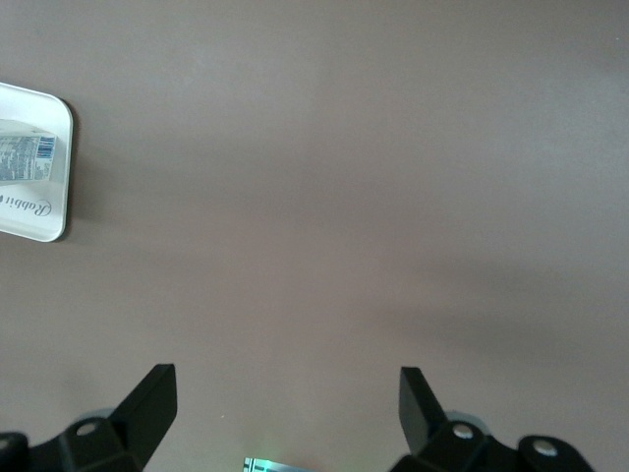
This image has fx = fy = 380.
Could you estimate how far the spot at pixel x=142, y=275 is from the camera? Answer: Roughly 59.9 cm.
How far is the spot at pixel x=289, y=352 from where the picture was taken? Answer: I'd say 60.6 cm.
Is the spot at pixel x=188, y=260 more distant from the camera than 120 cm? Answer: No.
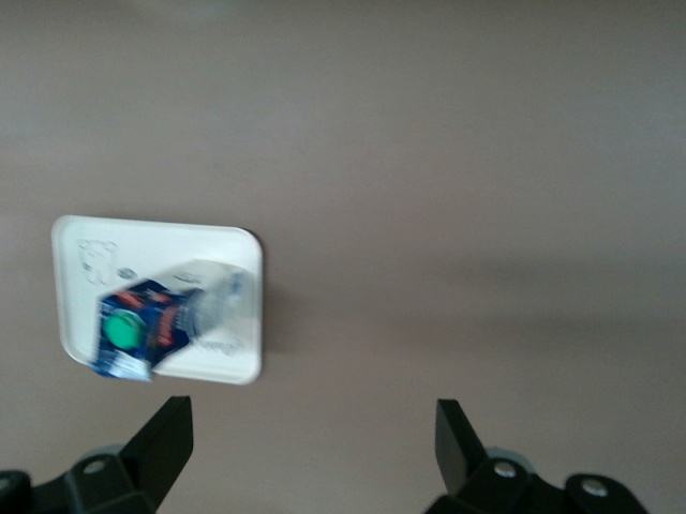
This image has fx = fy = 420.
Could you estimate how far the spot at pixel x=488, y=273 is from the camera? Answer: Roughly 51.1 cm.
How far is the spot at pixel x=62, y=261 from where the picture was taken? Answer: I'd say 59.5 cm.
Is the spot at pixel x=202, y=496 more distant from the camera than 100 cm? Answer: No.
